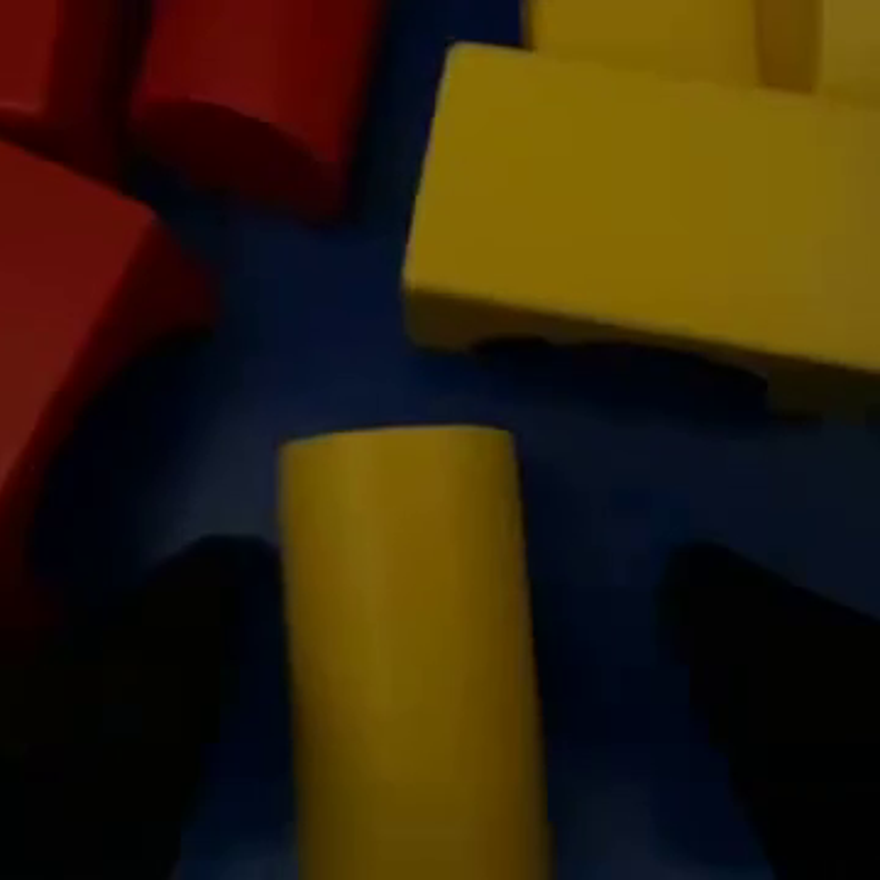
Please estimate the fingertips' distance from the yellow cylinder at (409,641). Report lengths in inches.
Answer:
1.1
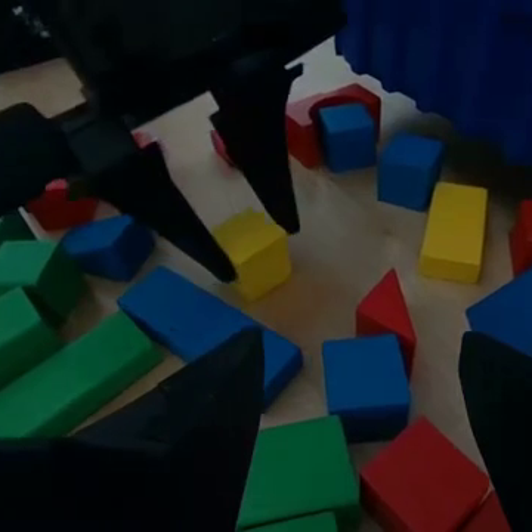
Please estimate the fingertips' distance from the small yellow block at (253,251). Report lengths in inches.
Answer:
4.9
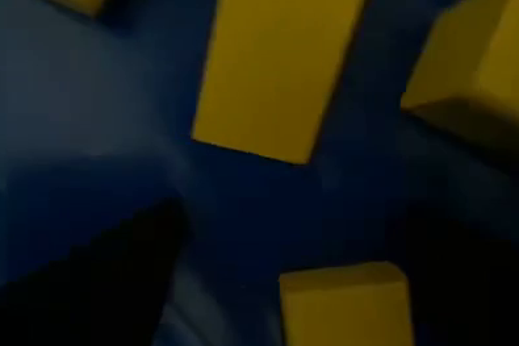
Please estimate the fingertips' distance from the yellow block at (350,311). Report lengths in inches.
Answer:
1.1
